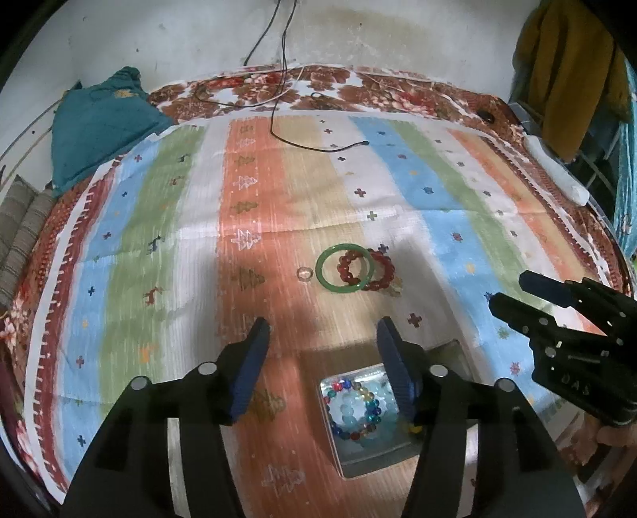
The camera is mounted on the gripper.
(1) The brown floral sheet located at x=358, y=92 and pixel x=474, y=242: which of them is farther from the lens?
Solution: brown floral sheet located at x=358, y=92
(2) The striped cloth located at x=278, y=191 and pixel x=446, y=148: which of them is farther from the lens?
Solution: pixel x=446, y=148
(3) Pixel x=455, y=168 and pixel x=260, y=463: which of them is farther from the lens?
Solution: pixel x=455, y=168
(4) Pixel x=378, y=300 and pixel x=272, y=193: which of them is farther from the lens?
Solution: pixel x=272, y=193
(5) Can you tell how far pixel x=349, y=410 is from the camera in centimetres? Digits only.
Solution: 21.5
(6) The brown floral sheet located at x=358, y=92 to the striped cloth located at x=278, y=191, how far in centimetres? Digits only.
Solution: 57.9
